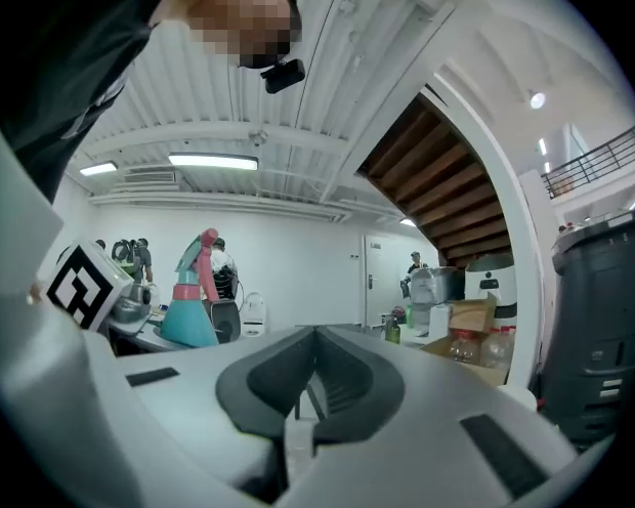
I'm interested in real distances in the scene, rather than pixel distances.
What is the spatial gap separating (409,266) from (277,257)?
3189mm

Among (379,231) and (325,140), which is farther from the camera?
(379,231)

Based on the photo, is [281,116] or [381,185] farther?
[381,185]

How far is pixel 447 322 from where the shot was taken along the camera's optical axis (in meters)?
0.972

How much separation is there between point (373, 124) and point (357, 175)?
828mm

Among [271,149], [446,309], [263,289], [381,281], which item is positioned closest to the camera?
[446,309]

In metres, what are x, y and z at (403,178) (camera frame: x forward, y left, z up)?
(1.747, -1.118, 0.988)

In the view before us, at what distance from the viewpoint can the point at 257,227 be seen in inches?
110.09

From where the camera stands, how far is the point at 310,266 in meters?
2.940

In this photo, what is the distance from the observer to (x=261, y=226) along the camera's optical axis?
2.822 metres

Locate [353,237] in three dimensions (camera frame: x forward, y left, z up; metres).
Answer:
(3.322, -0.798, 0.372)

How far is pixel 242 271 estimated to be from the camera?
2.583 metres

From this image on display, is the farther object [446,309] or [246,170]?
[246,170]

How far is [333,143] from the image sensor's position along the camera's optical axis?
1582 millimetres

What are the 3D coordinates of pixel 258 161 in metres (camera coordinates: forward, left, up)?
(1.741, 0.759, 1.188)

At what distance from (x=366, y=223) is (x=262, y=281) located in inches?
101.01

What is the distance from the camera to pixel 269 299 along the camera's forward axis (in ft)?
8.604

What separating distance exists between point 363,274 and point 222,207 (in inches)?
122.10

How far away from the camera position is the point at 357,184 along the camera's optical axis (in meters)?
2.169

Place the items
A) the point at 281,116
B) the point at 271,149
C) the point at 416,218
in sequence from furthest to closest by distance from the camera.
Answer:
the point at 416,218 → the point at 271,149 → the point at 281,116

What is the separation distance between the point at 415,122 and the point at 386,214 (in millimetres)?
1975

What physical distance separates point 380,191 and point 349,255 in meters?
1.529

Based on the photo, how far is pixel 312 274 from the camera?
2924 millimetres
